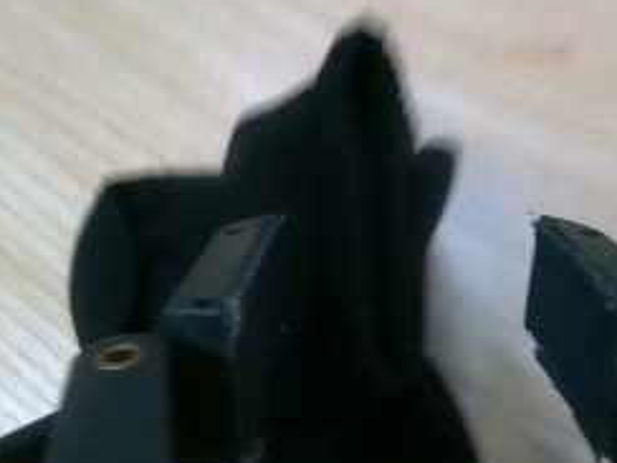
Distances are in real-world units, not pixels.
Going straight from pixel (610, 135) to pixel (613, 39) covers 3.3 centimetres.
The camera depth at pixel (155, 373) is 6.7 centimetres.
The camera is separated from pixel (49, 61) by 19.0 centimetres.
From the look of it, pixel (610, 135) is 13.8 centimetres from the camera.
distance from pixel (158, 370) to pixel (49, 61) is roughly 15.8 centimetres
The depth of pixel (613, 39) exceeds that of pixel (158, 370) by 8.2 centimetres.
Weighing pixel (185, 216) against pixel (233, 59) for camera distance, the nearer is pixel (185, 216).
